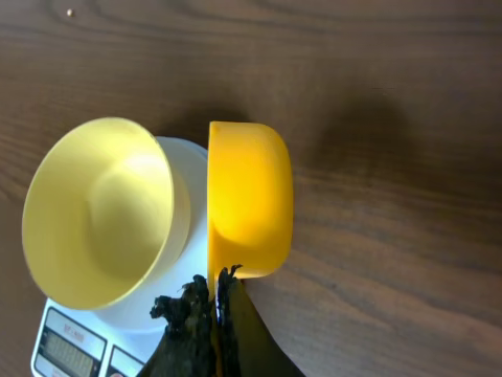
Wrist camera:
Question: In this wrist-camera image, is the white scale at pixel column 98, row 344 farther from the camera than the yellow scoop at pixel column 250, row 179 or closer to it?
Answer: farther

Question: Right or left? Which way must the white scale at pixel column 98, row 344 be moved for it to appear horizontally centred in the photo?
Answer: right

Question: The yellow scoop at pixel column 250, row 179 is the target. Which way does the white scale at pixel column 98, row 344 have to move in the image to reach it, right or left?
Answer: right

